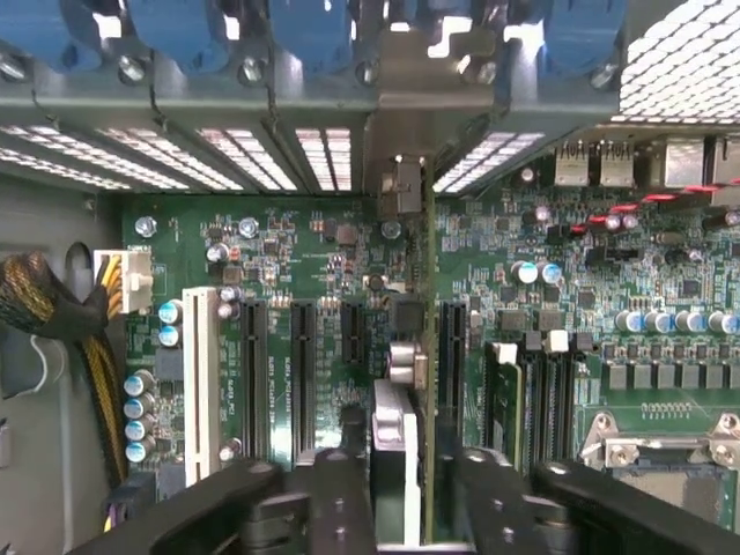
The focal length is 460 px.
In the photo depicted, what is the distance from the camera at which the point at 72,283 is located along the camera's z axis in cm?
16.8

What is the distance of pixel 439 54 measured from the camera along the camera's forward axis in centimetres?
7.6

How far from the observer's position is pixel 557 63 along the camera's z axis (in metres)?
0.07

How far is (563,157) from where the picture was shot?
174 mm

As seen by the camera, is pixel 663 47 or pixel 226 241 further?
pixel 226 241

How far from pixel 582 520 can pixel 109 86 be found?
120 mm

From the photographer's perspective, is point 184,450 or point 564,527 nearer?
point 564,527

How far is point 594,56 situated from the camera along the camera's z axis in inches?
2.84

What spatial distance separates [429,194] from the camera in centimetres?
11.8

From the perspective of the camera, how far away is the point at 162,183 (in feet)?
0.52

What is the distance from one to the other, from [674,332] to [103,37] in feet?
0.73

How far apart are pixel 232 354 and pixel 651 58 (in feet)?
0.56

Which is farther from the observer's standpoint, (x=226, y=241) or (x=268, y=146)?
(x=226, y=241)

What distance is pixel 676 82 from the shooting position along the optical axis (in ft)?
0.40

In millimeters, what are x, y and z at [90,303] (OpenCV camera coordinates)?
(-88, 6, 142)

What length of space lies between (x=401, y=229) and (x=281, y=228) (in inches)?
1.96

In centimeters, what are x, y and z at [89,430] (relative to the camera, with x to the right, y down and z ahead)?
(-11.0, 5.8, 17.7)

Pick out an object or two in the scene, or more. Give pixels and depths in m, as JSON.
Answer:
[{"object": "gpu", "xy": [427, 347], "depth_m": 0.121}, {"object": "silver bracket", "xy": [435, 76], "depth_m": 0.077}, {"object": "green motherboard", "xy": [289, 253], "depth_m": 0.189}, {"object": "blue latches", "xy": [186, 29], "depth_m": 0.066}]
